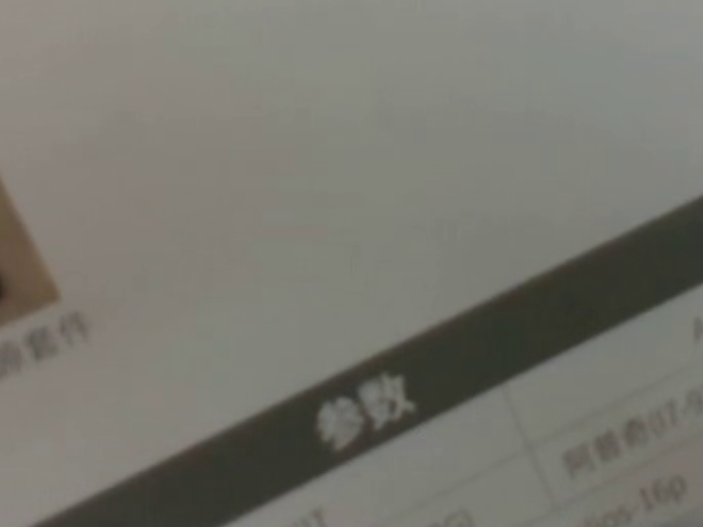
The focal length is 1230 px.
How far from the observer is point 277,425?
0.355 ft

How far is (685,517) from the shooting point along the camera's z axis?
115 mm

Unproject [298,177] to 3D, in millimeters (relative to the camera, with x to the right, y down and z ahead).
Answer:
(-5, -8, 109)

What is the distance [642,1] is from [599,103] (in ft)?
0.035

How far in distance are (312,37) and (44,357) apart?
3.6 cm

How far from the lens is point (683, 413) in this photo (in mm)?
115

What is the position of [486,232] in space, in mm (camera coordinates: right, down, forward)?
(12, -3, 112)

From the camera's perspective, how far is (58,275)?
10.6cm

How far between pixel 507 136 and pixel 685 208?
0.062 ft

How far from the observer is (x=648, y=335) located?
115 millimetres

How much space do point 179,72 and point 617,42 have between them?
1.60 inches

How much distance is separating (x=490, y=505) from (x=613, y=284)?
0.024 m

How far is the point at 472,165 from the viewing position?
11.2cm

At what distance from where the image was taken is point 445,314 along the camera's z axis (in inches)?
4.38

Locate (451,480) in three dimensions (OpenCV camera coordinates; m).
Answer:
(0.009, 0.020, 0.111)

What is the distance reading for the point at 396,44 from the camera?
4.39 inches

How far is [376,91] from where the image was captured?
0.111 metres

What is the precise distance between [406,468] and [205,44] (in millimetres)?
41
